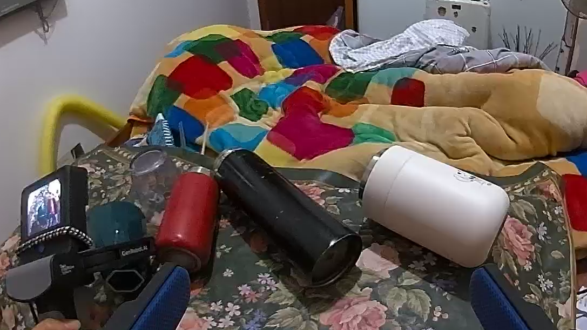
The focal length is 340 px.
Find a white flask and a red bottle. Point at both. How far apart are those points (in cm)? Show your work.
White flask: pixel (449, 210), depth ≈ 27.8 cm
Red bottle: pixel (185, 235), depth ≈ 30.7 cm
Offset across the image ≈ 24.9 cm
Depth offset = 30.7 - 27.8 = 2.9 cm
Distance = sqrt(offset across the image^2 + depth offset^2) = sqrt(24.9^2 + 2.9^2) = 25.1 cm
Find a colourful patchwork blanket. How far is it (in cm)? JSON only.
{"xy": [269, 94], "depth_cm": 87.6}
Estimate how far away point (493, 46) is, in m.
1.857
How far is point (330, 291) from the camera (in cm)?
30.6
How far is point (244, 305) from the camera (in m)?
0.301
